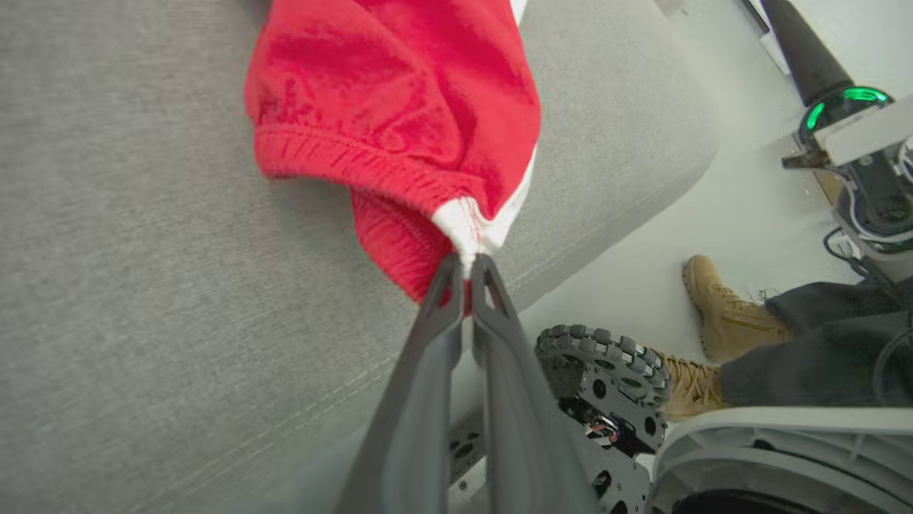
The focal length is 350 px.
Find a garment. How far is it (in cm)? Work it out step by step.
Pixel: (400, 107)
Edges: (255, 151), (535, 151)
Size in the image = 535 - 255 = 280 px
Physical size: about 9.8 cm
Depth = focal length * physical size / size in the image = 350 * 9.8 / 280 = 12.3 cm
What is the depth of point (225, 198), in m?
0.147
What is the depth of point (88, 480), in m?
0.109
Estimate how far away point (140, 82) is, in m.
0.140
